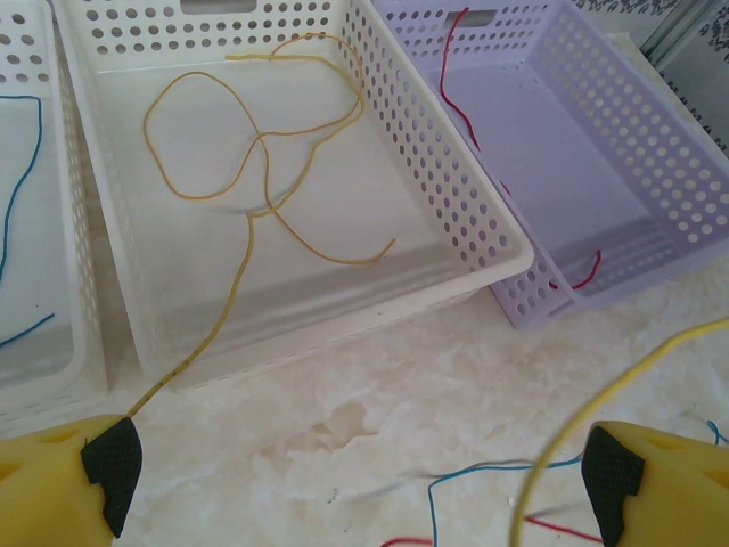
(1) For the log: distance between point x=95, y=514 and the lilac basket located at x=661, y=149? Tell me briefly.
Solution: The Euclidean distance from point x=95, y=514 to the lilac basket located at x=661, y=149 measures 54 centimetres.
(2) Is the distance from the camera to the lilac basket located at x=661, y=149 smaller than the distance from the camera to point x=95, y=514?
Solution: No
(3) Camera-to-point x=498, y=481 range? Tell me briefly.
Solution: Relative to the camera, point x=498, y=481 sits at a depth of 31 centimetres.
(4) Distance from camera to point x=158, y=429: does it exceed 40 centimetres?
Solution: No
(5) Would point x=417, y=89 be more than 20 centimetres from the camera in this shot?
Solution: Yes
